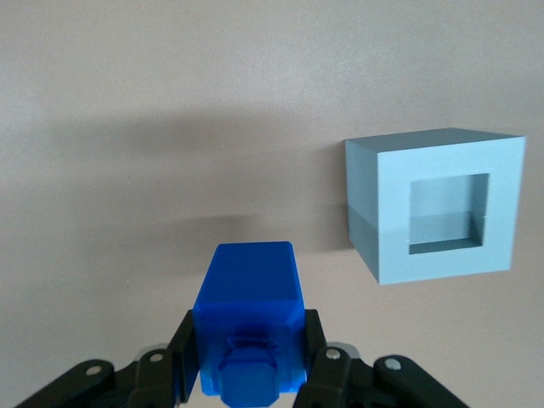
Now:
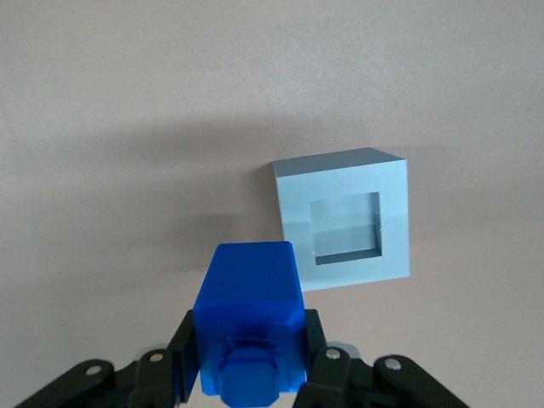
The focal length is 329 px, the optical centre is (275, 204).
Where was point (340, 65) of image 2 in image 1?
[429, 33]
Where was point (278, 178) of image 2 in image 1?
[379, 154]
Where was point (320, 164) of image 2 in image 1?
[413, 141]
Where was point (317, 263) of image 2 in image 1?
[410, 252]
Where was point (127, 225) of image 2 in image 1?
[178, 206]
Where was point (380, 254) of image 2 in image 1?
[480, 244]
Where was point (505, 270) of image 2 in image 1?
out of view
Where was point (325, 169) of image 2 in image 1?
[430, 146]
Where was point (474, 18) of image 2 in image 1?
out of view
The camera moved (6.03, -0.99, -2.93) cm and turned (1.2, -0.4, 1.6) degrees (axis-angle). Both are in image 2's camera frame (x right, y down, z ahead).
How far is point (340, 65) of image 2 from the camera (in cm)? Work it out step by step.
In image 1: (429, 33)
Lens distortion: small
Without the rotation = (429, 33) rotated by (-1.2, 0.4, -1.6) degrees = (425, 37)
Parallax in x = 425 - 340 = 85 px
Pixels from centre = 425 - 275 = 150 px
Depth = (focal length · move right - pixels from centre · move ahead) / parallax = (329 · 6.03 - 150 · (-2.93)) / 85 = (1983.87 - (-439.5)) / 85 = 2423.37 / 85 = 28.5 cm
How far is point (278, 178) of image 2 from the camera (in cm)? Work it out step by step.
In image 1: (379, 154)
Lens distortion: small
Without the rotation = (379, 154) rotated by (-1.2, 0.4, -1.6) degrees = (380, 158)
Parallax in x = 380 - 278 = 102 px
Pixels from centre = 380 - 275 = 105 px
Depth = (focal length · move right - pixels from centre · move ahead) / parallax = (329 · 6.03 - 105 · (-2.93)) / 102 = (1983.87 - (-307.65)) / 102 = 2291.52 / 102 = 22.5 cm
